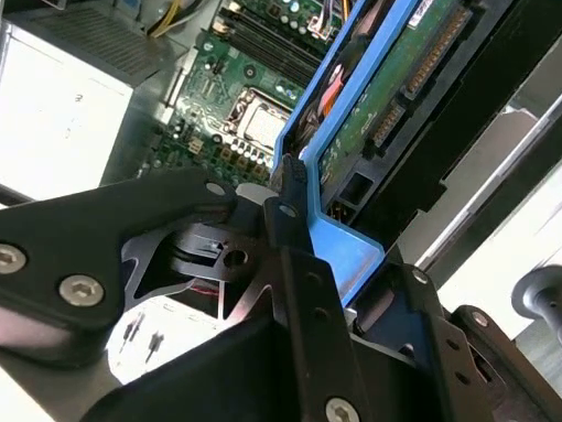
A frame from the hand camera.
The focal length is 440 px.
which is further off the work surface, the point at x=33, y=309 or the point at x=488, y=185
the point at x=33, y=309
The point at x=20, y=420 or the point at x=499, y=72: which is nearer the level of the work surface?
the point at x=499, y=72
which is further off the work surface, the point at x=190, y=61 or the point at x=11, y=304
the point at x=11, y=304
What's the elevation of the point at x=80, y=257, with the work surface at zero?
37.3 centimeters
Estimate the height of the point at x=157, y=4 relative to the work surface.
0.0 centimeters
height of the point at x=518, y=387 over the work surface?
36.6 centimeters
